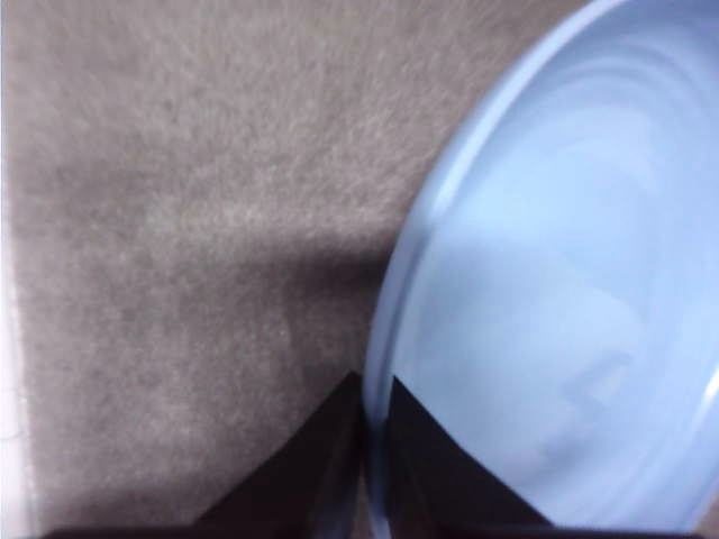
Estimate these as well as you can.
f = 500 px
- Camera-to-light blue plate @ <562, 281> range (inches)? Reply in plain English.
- Its depth is about 6.4 in.
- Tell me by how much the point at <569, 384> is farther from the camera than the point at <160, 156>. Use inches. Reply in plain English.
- 1.8 in behind.
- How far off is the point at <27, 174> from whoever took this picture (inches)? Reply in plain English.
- 4.6 in from the camera.
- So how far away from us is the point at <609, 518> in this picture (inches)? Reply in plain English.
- It's about 7.2 in away.
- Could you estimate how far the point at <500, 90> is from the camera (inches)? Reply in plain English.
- Close to 4.5 in.
